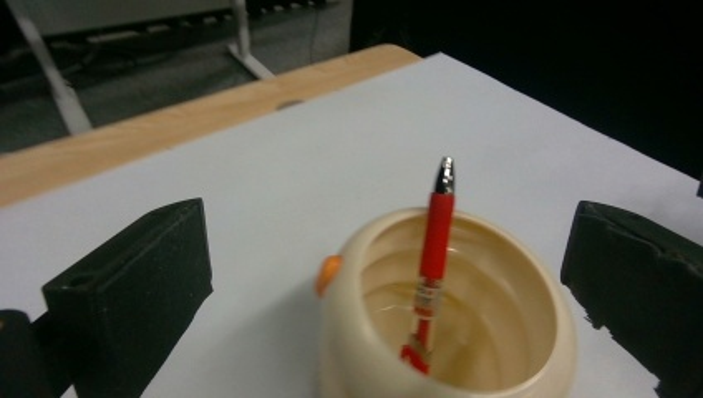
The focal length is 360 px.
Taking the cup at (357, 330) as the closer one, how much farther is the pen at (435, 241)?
approx. 0.031 meters

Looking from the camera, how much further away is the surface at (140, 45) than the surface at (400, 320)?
approx. 1.534 meters

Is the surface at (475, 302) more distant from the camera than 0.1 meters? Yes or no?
yes

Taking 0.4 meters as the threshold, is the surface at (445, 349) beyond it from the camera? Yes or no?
no

